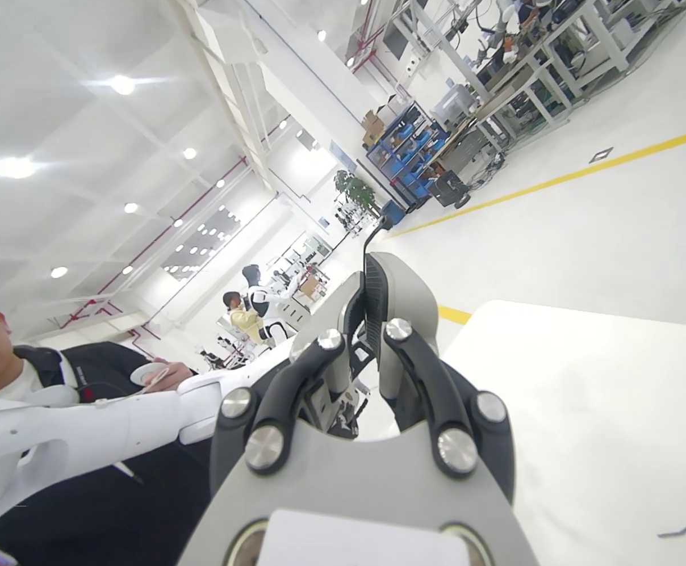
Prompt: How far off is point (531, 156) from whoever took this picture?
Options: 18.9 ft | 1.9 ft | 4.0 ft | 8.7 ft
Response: 8.7 ft

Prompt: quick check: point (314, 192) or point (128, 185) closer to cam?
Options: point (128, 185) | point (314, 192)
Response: point (128, 185)

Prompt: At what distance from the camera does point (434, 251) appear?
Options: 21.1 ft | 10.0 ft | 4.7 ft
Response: 10.0 ft

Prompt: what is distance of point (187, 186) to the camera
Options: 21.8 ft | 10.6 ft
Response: 21.8 ft

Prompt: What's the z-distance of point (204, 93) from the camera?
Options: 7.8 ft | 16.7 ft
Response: 16.7 ft

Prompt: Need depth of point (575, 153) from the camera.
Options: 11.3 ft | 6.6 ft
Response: 6.6 ft

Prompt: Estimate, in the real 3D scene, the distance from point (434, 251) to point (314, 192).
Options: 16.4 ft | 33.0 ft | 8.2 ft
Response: 16.4 ft

